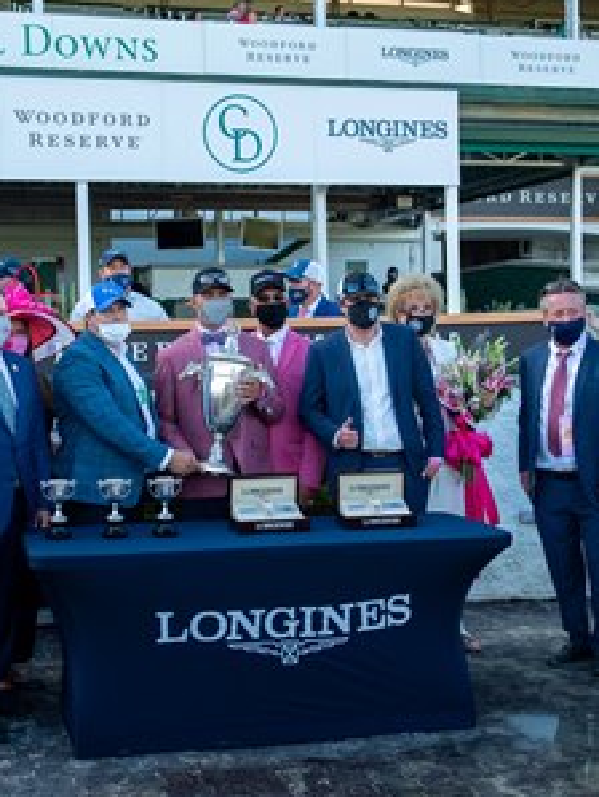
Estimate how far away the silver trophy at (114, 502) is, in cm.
445.7
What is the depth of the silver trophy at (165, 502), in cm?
448.4
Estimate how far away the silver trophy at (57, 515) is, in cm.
442.6
